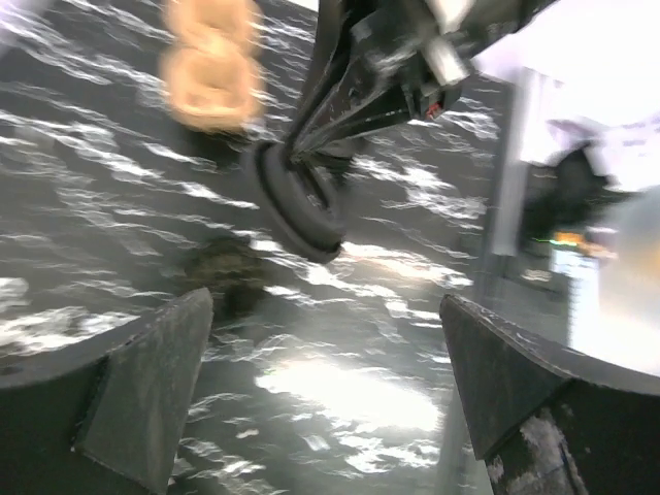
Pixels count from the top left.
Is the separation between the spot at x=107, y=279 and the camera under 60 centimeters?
Yes.
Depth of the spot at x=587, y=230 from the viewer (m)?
0.592 meters.
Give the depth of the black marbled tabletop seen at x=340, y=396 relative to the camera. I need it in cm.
44.2 centimeters.
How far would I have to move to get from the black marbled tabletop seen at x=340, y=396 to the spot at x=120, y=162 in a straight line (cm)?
38.6 centimeters.
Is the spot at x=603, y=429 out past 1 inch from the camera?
Yes.
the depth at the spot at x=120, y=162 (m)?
0.493 meters.
